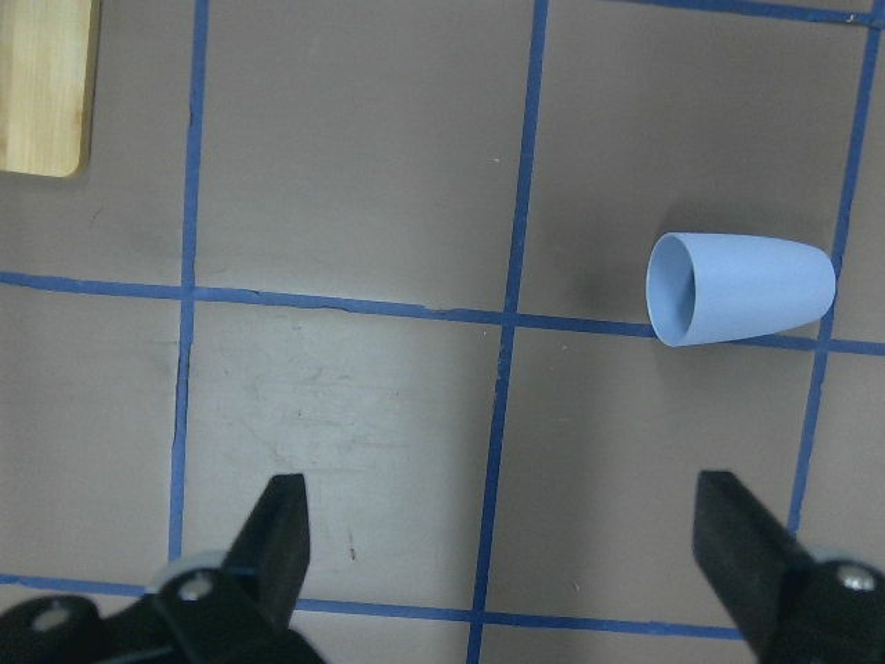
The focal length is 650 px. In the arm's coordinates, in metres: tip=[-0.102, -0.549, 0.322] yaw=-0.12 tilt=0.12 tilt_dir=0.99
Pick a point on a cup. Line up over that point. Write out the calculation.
Cup: at (716, 287)
Spot straight below the gripper: (456, 338)
Offset right in the picture: about 0.162 m
Offset up in the picture: about 0.039 m
Picture right, in the arm's axes = (cos(yaw), sin(yaw)) = (cos(-0.12), sin(-0.12)) = (0.993, -0.120)
Picture up, in the arm's axes = (-sin(yaw), cos(yaw)) = (0.120, 0.993)
Move = offset right * picture right + offset up * picture up = 0.162 * (0.993, -0.120) + 0.039 * (0.120, 0.993) = (0.166, 0.019) m
New position = tip + move = (-0.102, -0.549) + (0.166, 0.019) = (0.064, -0.530) m
Distance to move = sqrt(0.166^2 + 0.019^2) = 0.167 m
Lined up before the move (within 0.02 m)? 0.167 >= 0.02, so no
